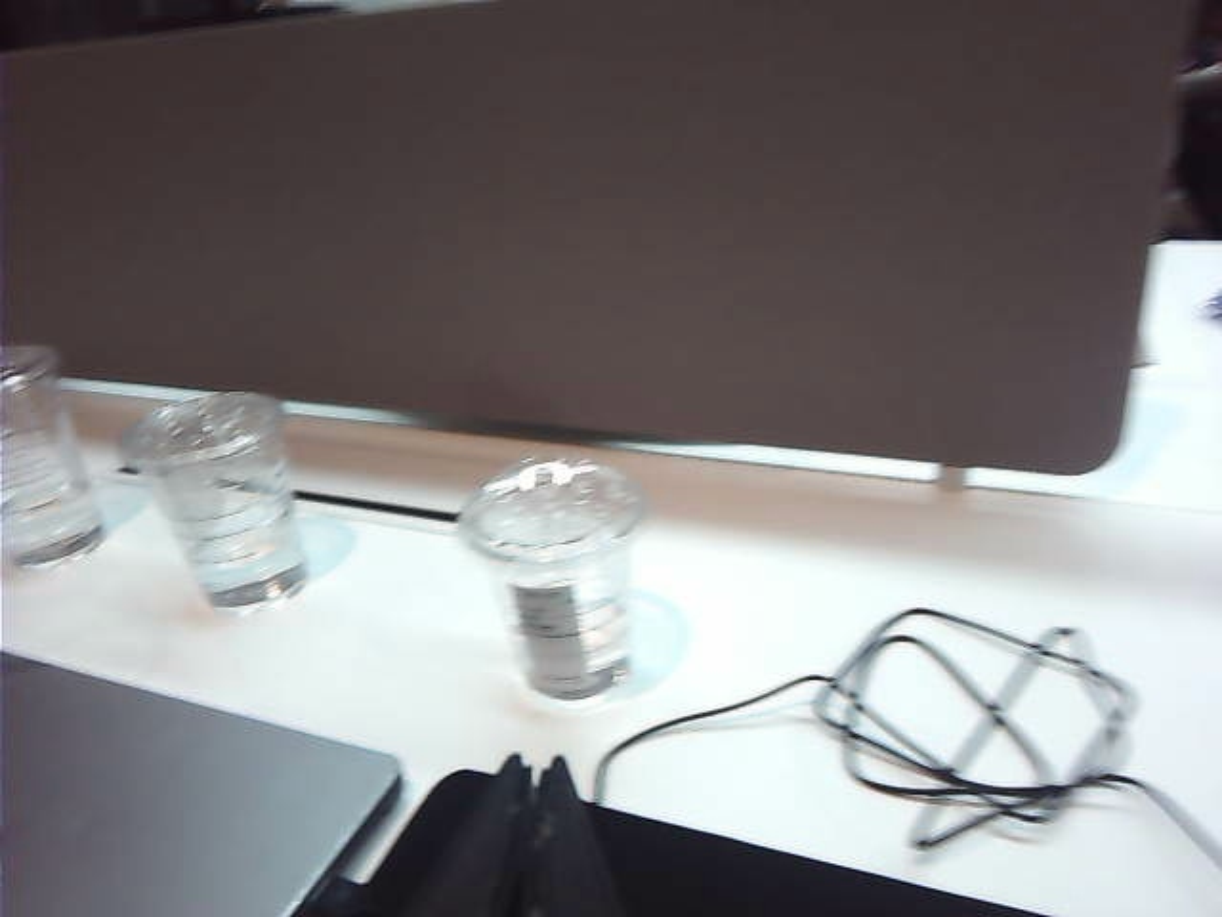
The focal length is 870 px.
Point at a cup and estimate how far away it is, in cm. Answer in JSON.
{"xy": [210, 453], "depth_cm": 50.7}
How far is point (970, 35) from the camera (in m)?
0.475
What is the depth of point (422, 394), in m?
0.771
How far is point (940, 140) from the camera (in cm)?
50.9
